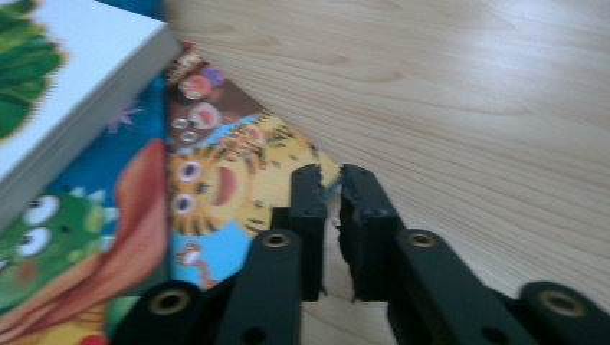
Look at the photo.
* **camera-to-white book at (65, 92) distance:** 13.5 cm.
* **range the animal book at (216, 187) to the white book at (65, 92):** 7.9 cm.
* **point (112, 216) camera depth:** 11.7 cm.
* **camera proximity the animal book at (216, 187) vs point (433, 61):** The animal book at (216, 187).
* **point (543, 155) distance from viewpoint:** 14.1 cm.
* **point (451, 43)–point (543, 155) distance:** 8.3 cm.
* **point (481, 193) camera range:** 13.6 cm.
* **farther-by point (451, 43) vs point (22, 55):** 3.0 cm.
